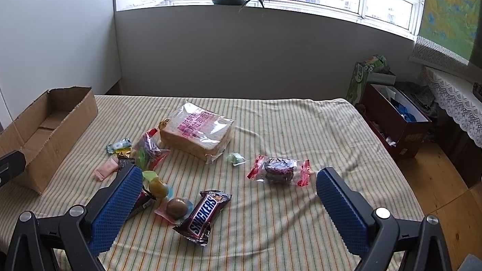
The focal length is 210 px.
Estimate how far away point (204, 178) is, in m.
0.289
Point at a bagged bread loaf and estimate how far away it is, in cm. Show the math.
Pixel: (201, 132)
Edges: (169, 118), (227, 144)
Span in pixels = sqrt((227 - 169)^2 + (144 - 118)^2) = 64 px
True span ≈ 10.7 cm
Distance = focal length * true span / span in pixels = 210 * 10.7 / 64 = 35.1 cm
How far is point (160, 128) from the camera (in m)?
0.335
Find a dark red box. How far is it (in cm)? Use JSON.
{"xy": [386, 111], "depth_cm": 62.7}
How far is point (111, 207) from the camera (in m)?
0.070
